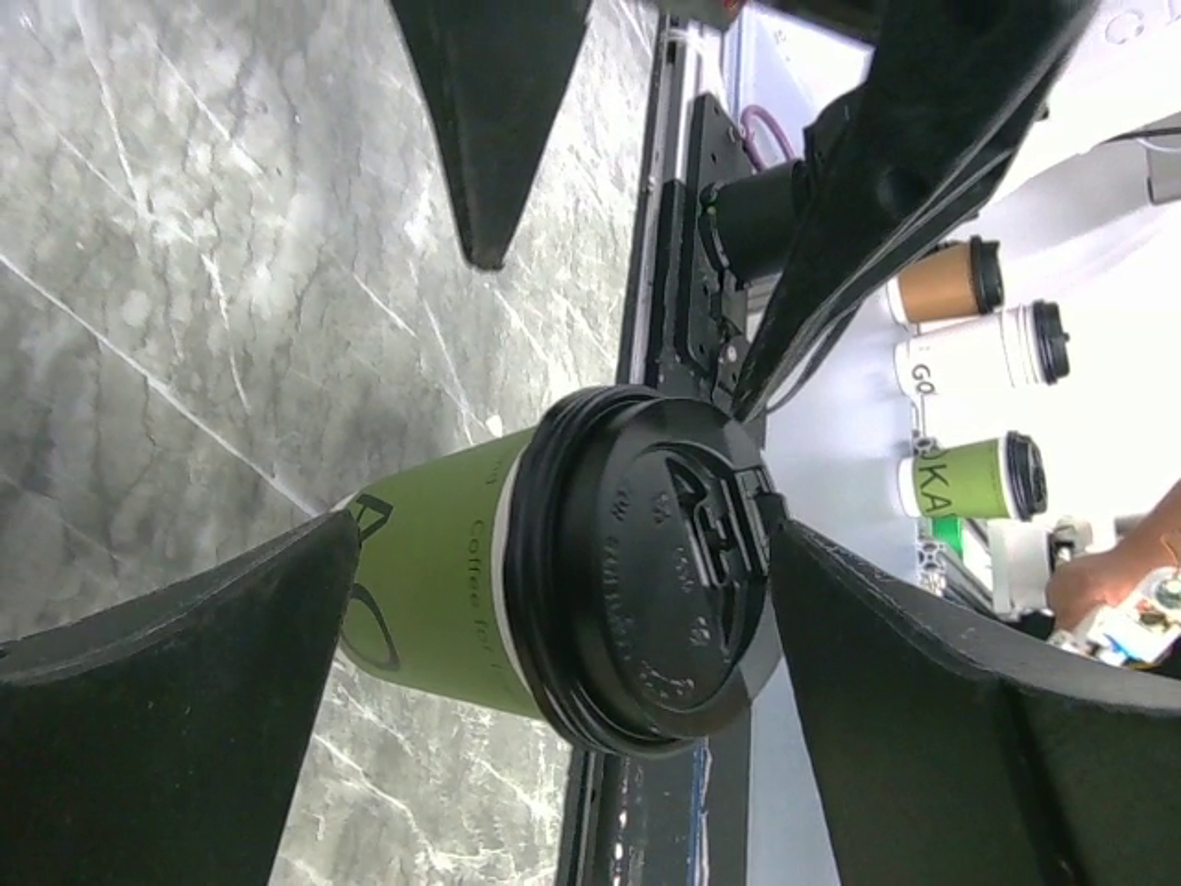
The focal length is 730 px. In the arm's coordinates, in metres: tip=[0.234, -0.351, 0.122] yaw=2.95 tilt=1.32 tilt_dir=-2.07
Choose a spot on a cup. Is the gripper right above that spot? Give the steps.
Cup: pixel (563, 573)
Where the gripper would land: (559, 533)
Error right in the picture ≈ -0.001 m
Error up in the picture ≈ -0.008 m
Picture right, in the arm's axes = (cos(yaw), sin(yaw)) = (cos(2.95), sin(2.95)) = (-0.982, 0.190)
Picture up, in the arm's axes = (-sin(yaw), cos(yaw)) = (-0.190, -0.982)
Move = error right · picture right + error up · picture up = -0.001 · (-0.982, 0.190) + (-0.008) · (-0.190, -0.982) = (0.003, 0.008) m
New position = tip + move = (0.234, -0.351) + (0.003, 0.008) = (0.237, -0.343) m
Length of the move = √(0.003² + 0.008²) = 0.009 m
Lined up (within 0.02 m)? 0.009 < 0.02, so yes
